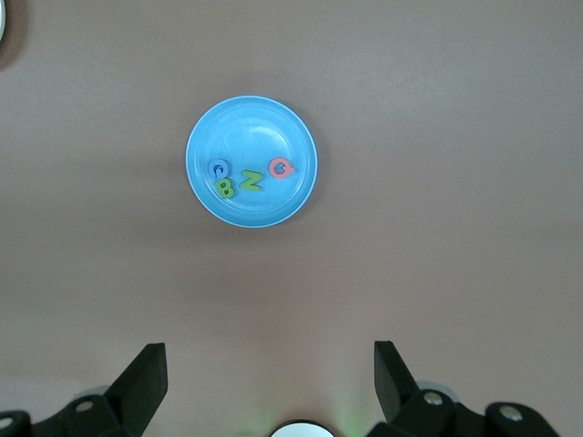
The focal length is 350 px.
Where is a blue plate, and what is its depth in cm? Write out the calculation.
Location: (251, 158)
Opposite edges: (251, 96), (251, 227)
Size in pixels = 227 - 96 = 131 px
Physical size ≈ 19.6 cm
Distance = focal length * physical size / size in pixels = 350 * 19.6 / 131 = 52.4 cm
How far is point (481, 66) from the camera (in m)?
0.50
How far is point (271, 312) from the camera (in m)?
0.62
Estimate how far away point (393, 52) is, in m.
0.50
